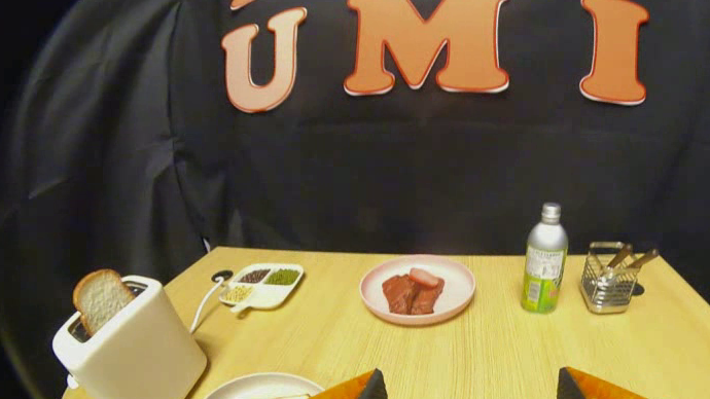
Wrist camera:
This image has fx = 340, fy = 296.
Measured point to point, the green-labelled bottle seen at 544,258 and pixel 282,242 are 81cm apart.
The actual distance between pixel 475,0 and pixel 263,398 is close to 87cm.
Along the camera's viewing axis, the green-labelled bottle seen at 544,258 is 41cm out.
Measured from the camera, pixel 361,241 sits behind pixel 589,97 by 35cm.
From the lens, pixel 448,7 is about 60cm away.
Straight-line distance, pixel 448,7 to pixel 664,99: 52cm.
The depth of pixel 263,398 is 34cm.
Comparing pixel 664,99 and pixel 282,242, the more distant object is pixel 282,242.
